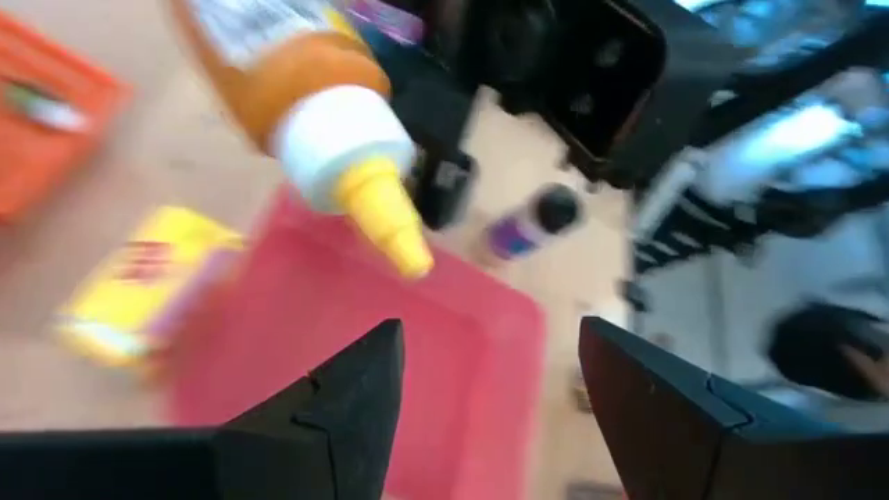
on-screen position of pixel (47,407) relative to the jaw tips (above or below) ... below
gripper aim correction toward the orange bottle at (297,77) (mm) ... 43 left, then 58 up
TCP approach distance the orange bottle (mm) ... 9
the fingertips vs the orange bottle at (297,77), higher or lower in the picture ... lower
